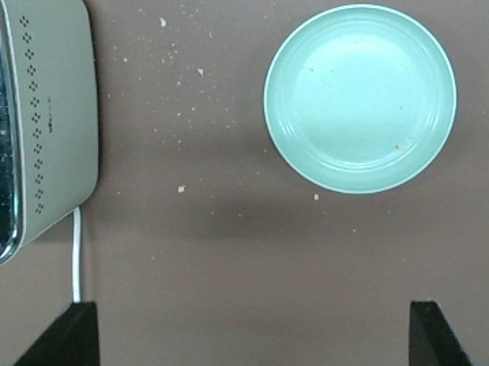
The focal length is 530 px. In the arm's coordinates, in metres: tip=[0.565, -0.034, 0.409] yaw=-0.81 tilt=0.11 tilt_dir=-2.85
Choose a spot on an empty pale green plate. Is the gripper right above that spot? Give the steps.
Empty pale green plate: pixel (361, 98)
Where the gripper would land: (299, 99)
Gap right in the image ~ 0.066 m
Gap up in the image ~ 0.000 m
Image right, in the arm's axes = (cos(yaw), sin(yaw)) = (cos(-0.81), sin(-0.81)) = (0.689, -0.724)
Image up, in the arm's axes = (-sin(yaw), cos(yaw)) = (0.724, 0.689)
Move = gap right * image right + gap up * image up = 0.066 * (0.689, -0.724) + 0.000 * (0.724, 0.689) = (0.045, -0.048) m
New position = tip + move = (0.565, -0.034) + (0.045, -0.048) = (0.610, -0.082) m
Distance to move = sqrt(0.045**2 + (-0.048)**2) = 0.066 m
Lined up (within 0.02 m)? 0.066 >= 0.02, so no
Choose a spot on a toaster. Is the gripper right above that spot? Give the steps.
Toaster: pixel (48, 108)
Where the gripper would land: (299, 99)
Gap right in the image ~ -0.213 m
Gap up in the image ~ 0.015 m
Image right, in the arm's axes = (cos(yaw), sin(yaw)) = (cos(-0.81), sin(-0.81)) = (0.689, -0.724)
Image up, in the arm's axes = (-sin(yaw), cos(yaw)) = (0.724, 0.689)
Move = gap right * image right + gap up * image up = -0.213 * (0.689, -0.724) + 0.015 * (0.724, 0.689) = (-0.136, 0.165) m
New position = tip + move = (0.565, -0.034) + (-0.136, 0.165) = (0.429, 0.131) m
Distance to move = sqrt((-0.136)**2 + 0.165**2) = 0.214 m
Lined up (within 0.02 m)? 0.214 >= 0.02, so no
